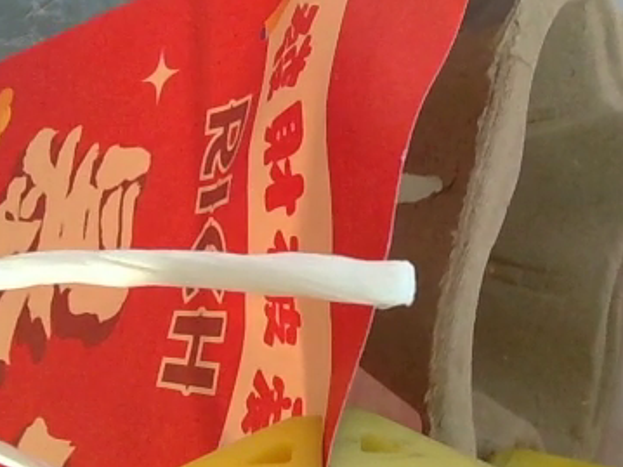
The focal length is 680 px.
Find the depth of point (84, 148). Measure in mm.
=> 171 millimetres.
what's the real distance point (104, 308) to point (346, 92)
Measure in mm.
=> 75 millimetres.
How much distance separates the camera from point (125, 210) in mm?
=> 151 millimetres.
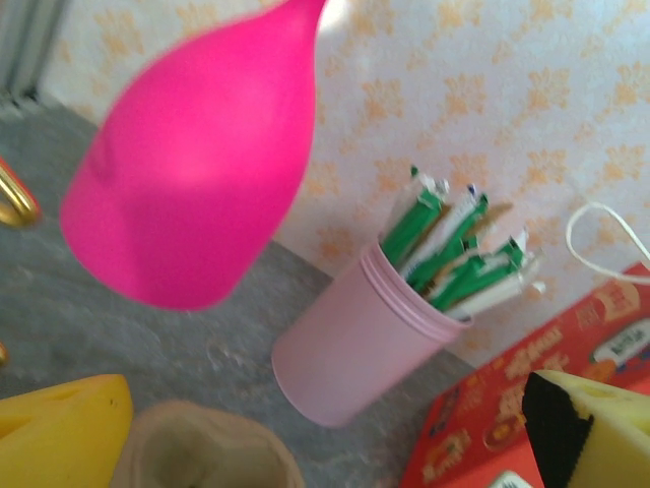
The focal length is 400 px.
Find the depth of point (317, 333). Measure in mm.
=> 338 millimetres.
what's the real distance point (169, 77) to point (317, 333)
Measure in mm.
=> 252 millimetres.
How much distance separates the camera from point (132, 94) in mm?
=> 133 millimetres.
